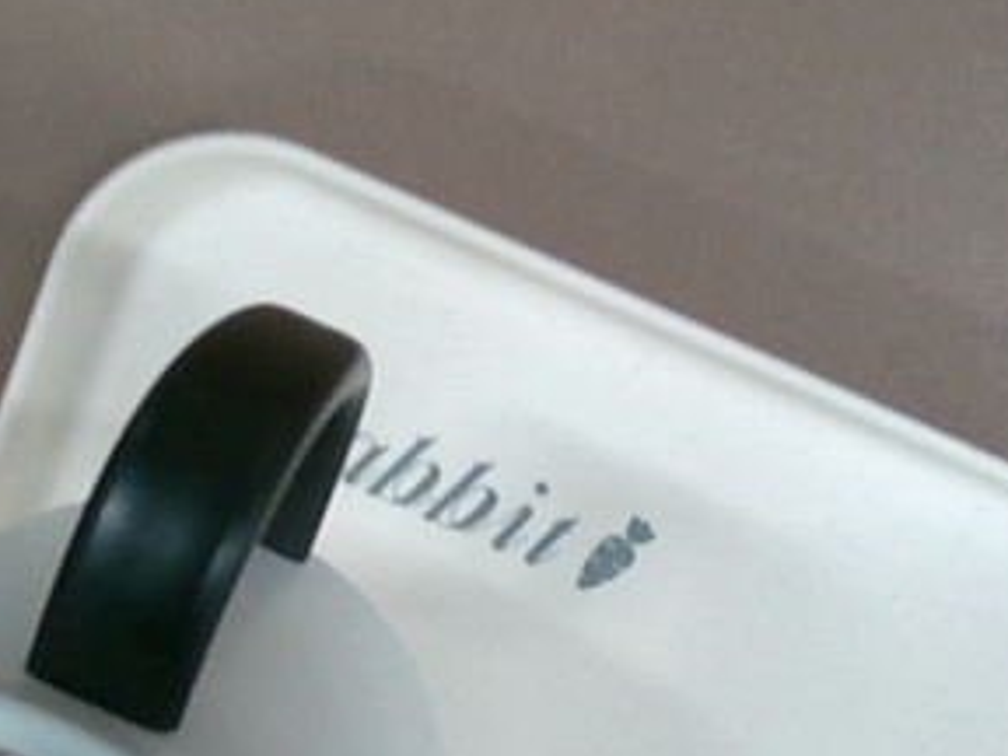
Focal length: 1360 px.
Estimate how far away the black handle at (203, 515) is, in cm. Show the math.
True size ≈ 4.5 cm
Endpoints: (112, 713), (297, 316)
Size in pixels = √((297 − 112)² + (713 − 316)²) = 438 px
Distance = focal length × true size ÷ size in pixels = 1360 × 4.5 ÷ 438 = 14.0 cm
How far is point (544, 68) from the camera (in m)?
0.234
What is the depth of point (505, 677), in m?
0.253
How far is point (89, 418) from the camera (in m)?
0.249
